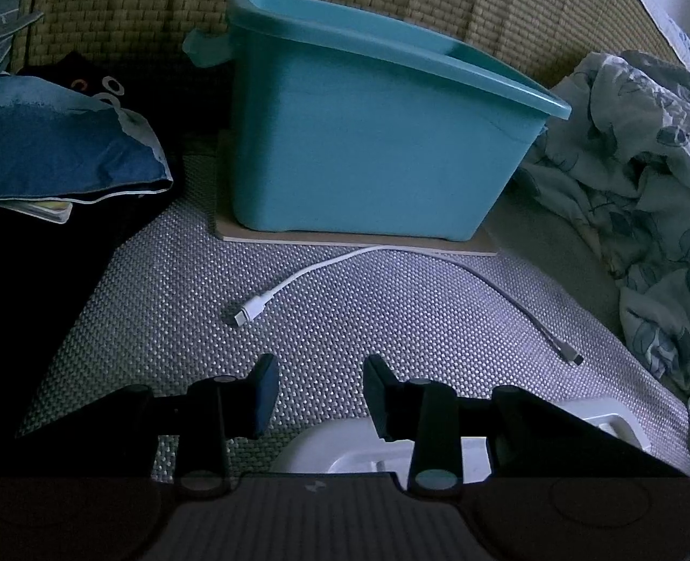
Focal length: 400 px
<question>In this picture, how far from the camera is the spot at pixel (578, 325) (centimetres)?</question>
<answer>It's about 31.4 centimetres away.</answer>
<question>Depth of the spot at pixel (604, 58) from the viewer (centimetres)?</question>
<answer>Estimated at 33.3 centimetres.</answer>
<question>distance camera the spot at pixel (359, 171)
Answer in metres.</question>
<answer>0.265 metres or so.</answer>
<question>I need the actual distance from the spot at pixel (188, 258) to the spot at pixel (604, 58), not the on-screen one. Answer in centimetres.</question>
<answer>Roughly 46.8 centimetres in a straight line.</answer>
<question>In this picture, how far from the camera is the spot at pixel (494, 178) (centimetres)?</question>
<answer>I'd say 30.4 centimetres.</answer>
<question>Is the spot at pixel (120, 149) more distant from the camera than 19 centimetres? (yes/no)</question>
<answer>Yes</answer>
